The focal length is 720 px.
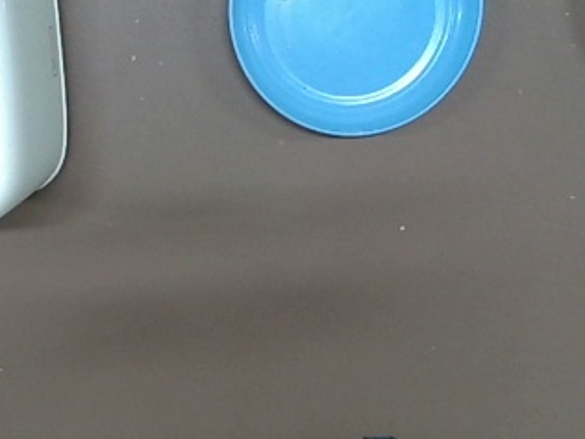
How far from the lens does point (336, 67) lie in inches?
22.97

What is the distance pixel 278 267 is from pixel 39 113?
0.250 metres

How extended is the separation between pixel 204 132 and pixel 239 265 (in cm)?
12.0

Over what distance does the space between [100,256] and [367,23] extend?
11.64 inches

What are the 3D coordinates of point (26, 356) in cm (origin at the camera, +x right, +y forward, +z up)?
(-23.8, 62.5, -12.3)

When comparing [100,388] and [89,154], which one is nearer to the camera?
[89,154]

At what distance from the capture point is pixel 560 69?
61.5cm

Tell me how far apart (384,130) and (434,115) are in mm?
52

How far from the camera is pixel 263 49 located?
0.570m

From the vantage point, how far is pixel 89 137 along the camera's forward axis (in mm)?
583

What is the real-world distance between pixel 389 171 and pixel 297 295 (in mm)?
134

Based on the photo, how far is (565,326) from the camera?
0.675 metres

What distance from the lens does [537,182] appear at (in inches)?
25.10

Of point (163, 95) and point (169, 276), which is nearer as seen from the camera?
point (163, 95)

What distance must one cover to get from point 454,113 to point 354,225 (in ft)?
0.407

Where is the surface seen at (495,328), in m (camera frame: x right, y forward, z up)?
(0.177, 0.668, -0.096)

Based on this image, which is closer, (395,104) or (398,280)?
(395,104)

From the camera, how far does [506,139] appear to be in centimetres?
62.5

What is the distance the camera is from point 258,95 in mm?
590

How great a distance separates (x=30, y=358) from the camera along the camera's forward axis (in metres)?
0.626

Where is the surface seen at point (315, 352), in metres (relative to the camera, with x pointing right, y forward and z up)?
(0.019, 0.655, -0.118)
